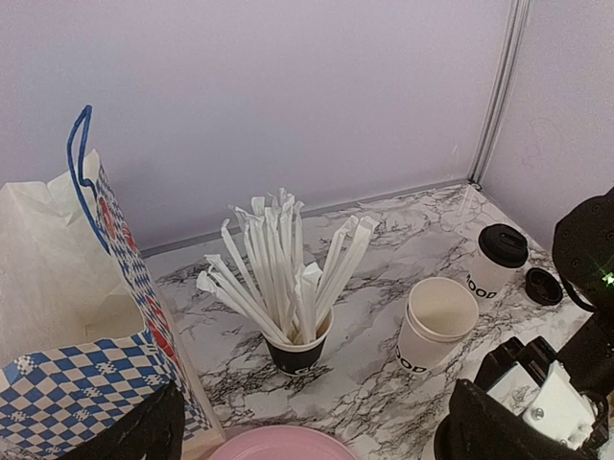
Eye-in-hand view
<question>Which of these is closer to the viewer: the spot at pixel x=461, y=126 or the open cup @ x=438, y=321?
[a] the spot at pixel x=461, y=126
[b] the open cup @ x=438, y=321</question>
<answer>[b] the open cup @ x=438, y=321</answer>
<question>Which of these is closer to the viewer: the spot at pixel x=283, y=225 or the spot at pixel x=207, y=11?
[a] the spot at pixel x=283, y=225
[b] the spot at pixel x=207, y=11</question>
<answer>[a] the spot at pixel x=283, y=225</answer>
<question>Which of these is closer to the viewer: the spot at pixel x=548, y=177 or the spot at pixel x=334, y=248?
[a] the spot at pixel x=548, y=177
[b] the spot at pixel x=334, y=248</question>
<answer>[b] the spot at pixel x=334, y=248</answer>
